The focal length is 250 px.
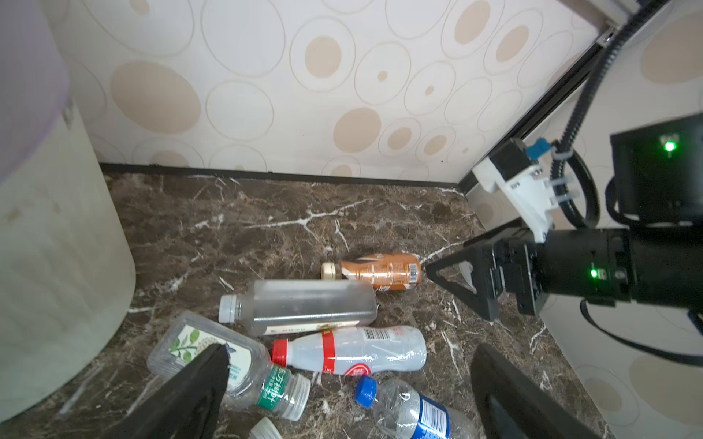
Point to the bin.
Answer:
(56, 266)

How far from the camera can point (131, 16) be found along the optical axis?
0.28 metres

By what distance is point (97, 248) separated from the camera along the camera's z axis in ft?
0.66

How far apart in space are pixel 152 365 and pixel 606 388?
0.80 meters

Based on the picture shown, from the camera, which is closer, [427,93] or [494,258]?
[494,258]

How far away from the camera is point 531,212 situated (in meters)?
0.23

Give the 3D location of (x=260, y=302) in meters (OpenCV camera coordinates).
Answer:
(-0.106, 0.094, 0.296)

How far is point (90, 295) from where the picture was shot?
0.21 meters

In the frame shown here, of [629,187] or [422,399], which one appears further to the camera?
[422,399]

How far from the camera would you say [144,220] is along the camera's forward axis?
13.88 inches

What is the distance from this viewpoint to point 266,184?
18.51 inches

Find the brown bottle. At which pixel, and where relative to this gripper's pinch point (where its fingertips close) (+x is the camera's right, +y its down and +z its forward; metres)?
(380, 272), offset (0.051, 0.028, 0.298)

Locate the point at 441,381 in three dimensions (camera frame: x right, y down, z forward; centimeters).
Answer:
(14.5, 23.8, 38.5)

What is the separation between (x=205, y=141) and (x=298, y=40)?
0.22 meters

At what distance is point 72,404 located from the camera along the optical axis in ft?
0.77

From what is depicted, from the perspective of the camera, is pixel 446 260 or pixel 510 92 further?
pixel 510 92

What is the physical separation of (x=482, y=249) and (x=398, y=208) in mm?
363

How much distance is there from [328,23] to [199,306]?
402 millimetres

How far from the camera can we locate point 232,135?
1.437 feet
